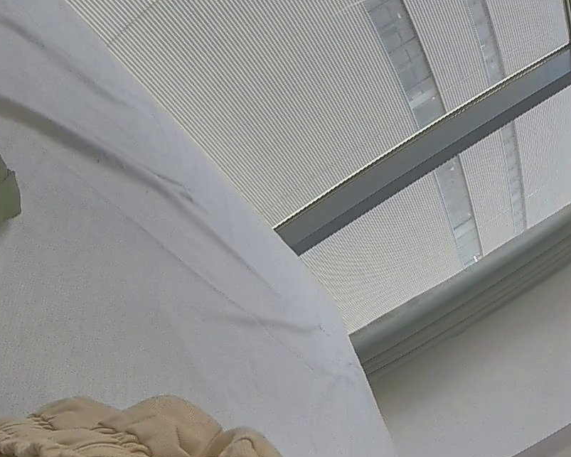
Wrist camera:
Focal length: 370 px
Distance of the point at x=225, y=57 from the lens? Measure in millimetres.
1132
i need the depth for the point at x=82, y=183
Measure in millimetres.
412
Please compare the point at x=367, y=391 and the point at x=161, y=377 and say which is nearer to the camera.
point at x=161, y=377
What's the z-distance of the point at x=501, y=160 from the camera? Measure in millimetres.
1557
